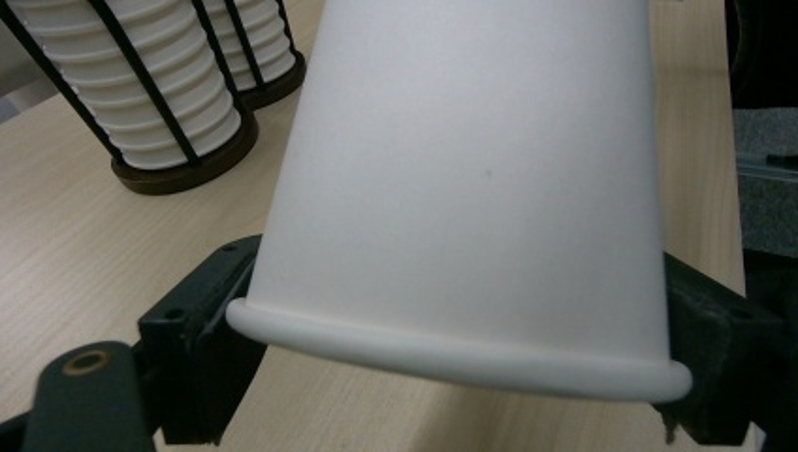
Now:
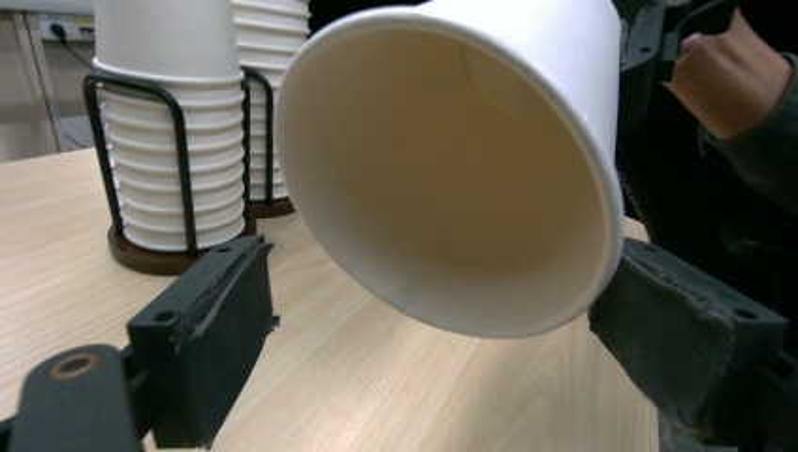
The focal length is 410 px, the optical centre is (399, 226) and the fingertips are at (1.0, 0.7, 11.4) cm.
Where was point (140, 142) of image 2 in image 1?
[82, 53]
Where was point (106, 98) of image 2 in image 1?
[23, 11]
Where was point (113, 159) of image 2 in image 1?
[70, 83]
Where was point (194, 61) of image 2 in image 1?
out of view
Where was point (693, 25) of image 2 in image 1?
out of view
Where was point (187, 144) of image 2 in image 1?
[131, 40]
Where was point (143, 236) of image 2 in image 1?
[140, 158]
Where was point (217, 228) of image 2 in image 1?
[210, 129]
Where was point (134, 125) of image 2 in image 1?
[64, 33]
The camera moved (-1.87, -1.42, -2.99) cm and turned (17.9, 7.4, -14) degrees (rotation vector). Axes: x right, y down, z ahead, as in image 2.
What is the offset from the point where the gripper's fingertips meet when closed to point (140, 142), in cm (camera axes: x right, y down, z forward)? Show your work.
In image 1: (82, 53)
Lens distortion: small
With the camera's turn undone = (82, 53) rotated by (-17.9, -7.4, 14) degrees = (68, 104)
Disparity in x = 68 − 140 = -72 px
Pixels from centre = 68 − 399 = -331 px
Depth = (focal length × move right − pixels from centre × move ahead) / disparity = (410 × (-1.87) − (-331) × (-2.99)) / (-72) = (-766.7 − 989.69) / (-72) = -1756.39 / (-72) = 24.4 cm
Right of the camera ≈ -15.6 cm
Down from the camera ≈ -5.0 cm
From the fingertips = (right, down, depth) − fingertips = (-15.6, -5.0, 24.4) − (1.0, 0.7, 11.4) = (-16.6, -5.7, 13.0) cm
Would closing now pinch that exact spot? no
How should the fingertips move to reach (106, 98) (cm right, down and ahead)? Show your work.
In image 1: (23, 11)
Lens distortion: small
With the camera's turn undone = (23, 11) rotated by (-17.9, -7.4, 14) degrees = (28, 54)
Disparity in x = 28 − 106 = -78 px
Pixels from centre = 28 − 399 = -371 px
Depth = (focal length × move right − pixels from centre × move ahead) / disparity = (410 × (-1.87) − (-371) × (-2.99)) / (-78) = (-766.7 − 1109.29) / (-78) = -1875.99 / (-78) = 24.1 cm
Right of the camera ≈ -17.4 cm
Down from the camera ≈ -7.6 cm
From the fingertips = (right, down, depth) − fingertips = (-17.4, -7.6, 24.1) − (1.0, 0.7, 11.4) = (-18.4, -8.3, 12.7) cm
Would closing now pinch that exact spot? no
